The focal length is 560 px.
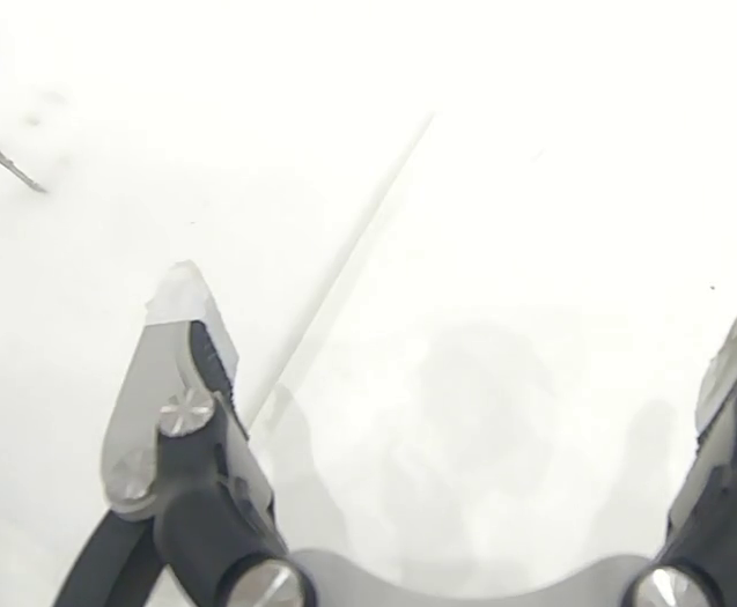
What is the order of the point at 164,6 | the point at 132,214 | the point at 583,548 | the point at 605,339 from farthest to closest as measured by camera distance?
1. the point at 164,6
2. the point at 132,214
3. the point at 605,339
4. the point at 583,548

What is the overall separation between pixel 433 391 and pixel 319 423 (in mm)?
38

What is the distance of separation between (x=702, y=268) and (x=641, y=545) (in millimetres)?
101

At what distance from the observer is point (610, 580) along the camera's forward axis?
61 mm

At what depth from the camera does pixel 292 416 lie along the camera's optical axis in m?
0.190

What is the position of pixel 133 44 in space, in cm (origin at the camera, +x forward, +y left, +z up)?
(25.6, 10.6, 11.8)

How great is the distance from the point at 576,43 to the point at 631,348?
5.87 inches

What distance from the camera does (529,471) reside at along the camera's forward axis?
0.177 m

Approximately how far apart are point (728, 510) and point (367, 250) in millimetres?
156

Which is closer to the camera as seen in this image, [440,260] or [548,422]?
[548,422]

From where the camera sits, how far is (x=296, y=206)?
0.218 metres

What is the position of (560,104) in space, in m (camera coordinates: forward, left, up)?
(0.227, -0.086, 0.087)

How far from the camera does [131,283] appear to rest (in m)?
0.211

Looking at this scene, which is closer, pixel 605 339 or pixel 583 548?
pixel 583 548

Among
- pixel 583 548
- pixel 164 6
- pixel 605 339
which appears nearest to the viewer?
pixel 583 548

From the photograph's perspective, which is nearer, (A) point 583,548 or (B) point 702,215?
(A) point 583,548

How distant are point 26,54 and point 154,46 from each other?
0.059 meters

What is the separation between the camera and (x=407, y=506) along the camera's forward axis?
0.581ft

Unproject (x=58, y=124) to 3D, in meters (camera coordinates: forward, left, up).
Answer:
(0.242, 0.128, 0.075)

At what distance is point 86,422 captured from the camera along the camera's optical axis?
0.639ft

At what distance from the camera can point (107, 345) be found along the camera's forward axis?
204 mm

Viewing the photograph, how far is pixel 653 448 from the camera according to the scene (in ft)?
0.574

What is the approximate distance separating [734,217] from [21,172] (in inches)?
11.31
